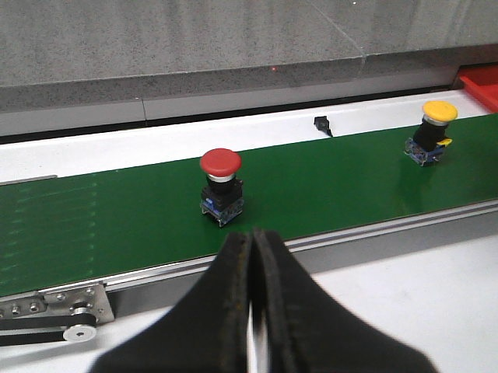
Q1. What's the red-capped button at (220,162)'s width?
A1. The red-capped button at (220,162) has a width of 3.7 cm.

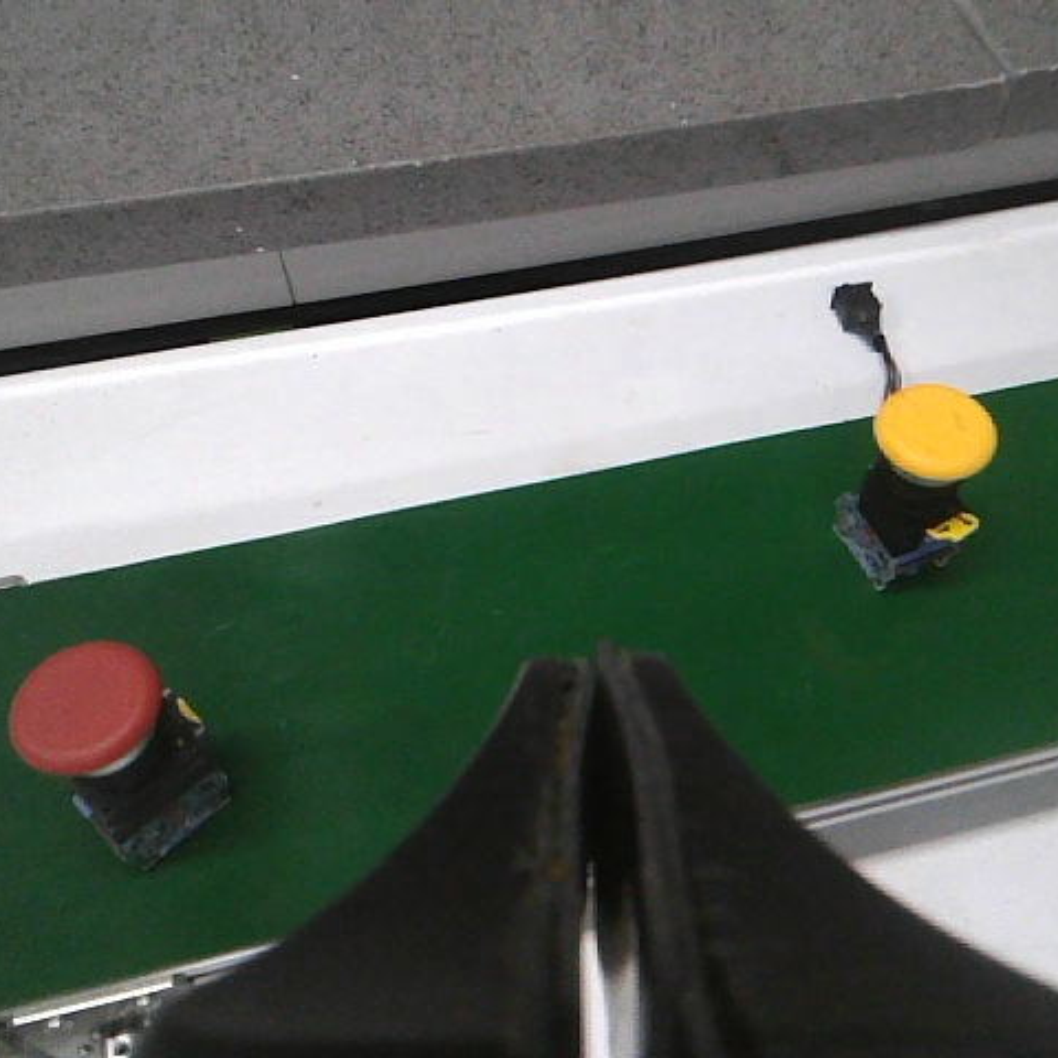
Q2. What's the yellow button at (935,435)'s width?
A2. The yellow button at (935,435) has a width of 3.7 cm.

